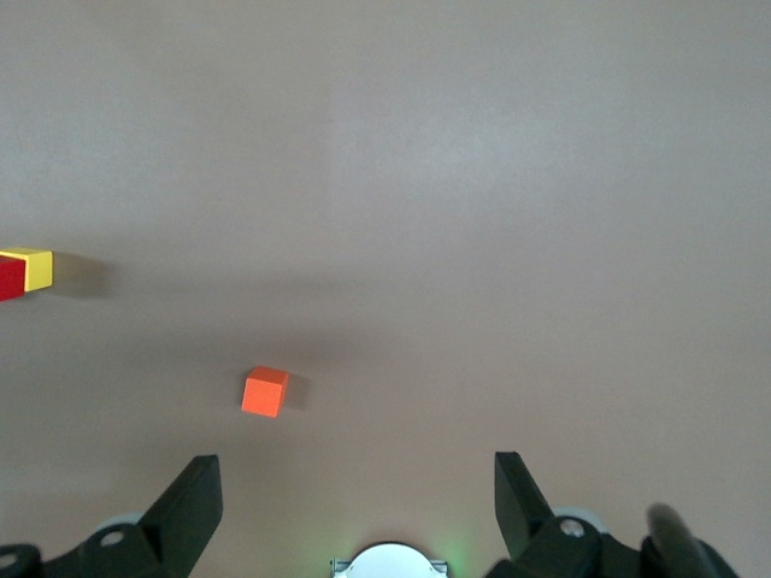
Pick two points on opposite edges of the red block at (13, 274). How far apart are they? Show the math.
True size: about 5.0 cm
Edge pixels: (13, 259), (13, 298)
Apparent size = 298 - 259 = 39 px
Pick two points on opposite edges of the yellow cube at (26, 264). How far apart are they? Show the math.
True size: about 5.8 cm
Edge pixels: (26, 248), (26, 290)
Apparent size = 290 - 248 = 42 px
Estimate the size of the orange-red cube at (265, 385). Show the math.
True size: about 6.3 cm
Edge pixels: (260, 413), (269, 368)
Apparent size = sqrt((269 - 260)^2 + (413 - 368)^2) = 46 px
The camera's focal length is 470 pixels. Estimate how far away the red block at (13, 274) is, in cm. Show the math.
Distance from the camera = focal length * true size / apparent size = 470 * 5.0 / 39 = 60.3 cm
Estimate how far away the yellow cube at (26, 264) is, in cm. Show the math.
Distance from the camera = focal length * true size / apparent size = 470 * 5.8 / 42 = 64.9 cm
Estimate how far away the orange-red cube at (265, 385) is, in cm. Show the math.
Distance from the camera = focal length * true size / apparent size = 470 * 6.3 / 46 = 64.4 cm
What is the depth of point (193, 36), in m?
0.599
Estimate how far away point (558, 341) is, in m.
0.679
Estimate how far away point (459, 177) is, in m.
0.636
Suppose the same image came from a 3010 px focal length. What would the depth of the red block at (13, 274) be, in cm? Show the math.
Distance from the camera = focal length * true size / apparent size = 3010 * 5.0 / 39 = 385.9 cm
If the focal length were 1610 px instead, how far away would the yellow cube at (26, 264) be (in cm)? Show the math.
Distance from the camera = focal length * true size / apparent size = 1610 * 5.8 / 42 = 222.3 cm
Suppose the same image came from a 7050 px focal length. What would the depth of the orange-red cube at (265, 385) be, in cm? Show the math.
Distance from the camera = focal length * true size / apparent size = 7050 * 6.3 / 46 = 965.5 cm
